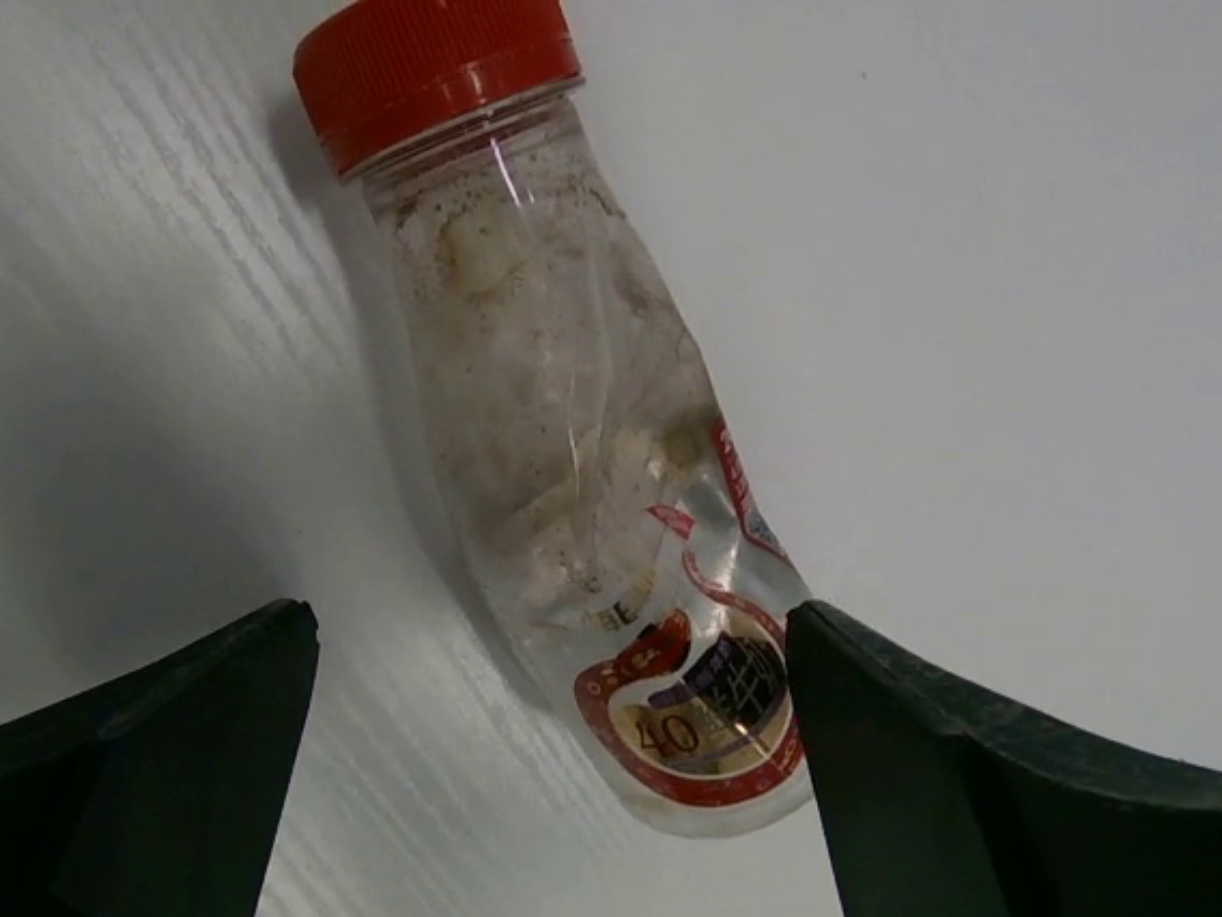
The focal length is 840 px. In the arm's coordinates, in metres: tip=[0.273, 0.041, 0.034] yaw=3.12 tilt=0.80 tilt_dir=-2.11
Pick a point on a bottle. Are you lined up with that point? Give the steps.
Bottle: at (635, 580)
Going straight down, the gripper lands at: (549, 620)
Error right in the picture ≈ 0.009 m
Error up in the picture ≈ 0.010 m
Picture right, in the arm's axes = (cos(yaw), sin(yaw)) = (cos(3.12), sin(3.12)) = (-1.000, 0.022)
Picture up, in the arm's axes = (-sin(yaw), cos(yaw)) = (-0.022, -1.000)
Move = error right * picture right + error up * picture up = 0.009 * (-1.000, 0.022) + 0.010 * (-0.022, -1.000) = (-0.009, -0.010) m
Goal = tip + move = (0.273, 0.041) + (-0.009, -0.010) = (0.264, 0.031) m
Length of the move = sqrt((-0.009)^2 + (-0.010)^2) = 0.013 m
Lined up (within 0.02 m)? 0.013 < 0.02, so yes
